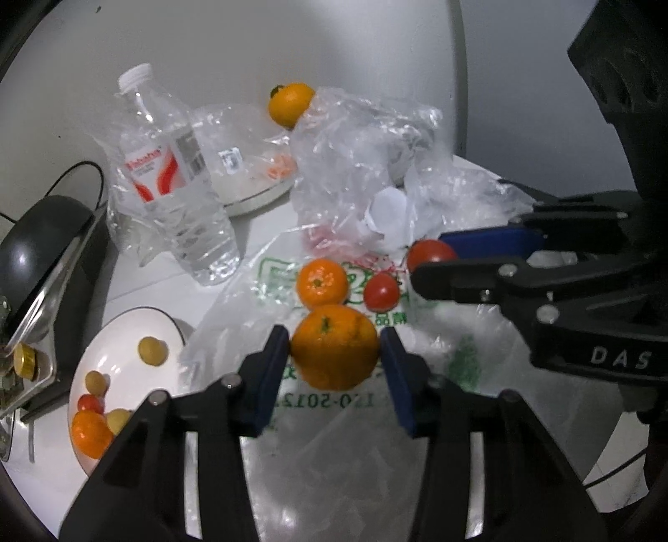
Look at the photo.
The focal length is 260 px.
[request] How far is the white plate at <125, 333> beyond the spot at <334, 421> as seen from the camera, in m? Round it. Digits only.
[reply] 0.05
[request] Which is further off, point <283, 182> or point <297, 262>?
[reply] point <283, 182>
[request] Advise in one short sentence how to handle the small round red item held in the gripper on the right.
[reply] Hold it gently, since squeezing too hard could crush it.
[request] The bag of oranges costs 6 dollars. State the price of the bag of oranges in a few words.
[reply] 6 dollars
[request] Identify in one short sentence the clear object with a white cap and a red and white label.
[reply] It is a plastic bottle.
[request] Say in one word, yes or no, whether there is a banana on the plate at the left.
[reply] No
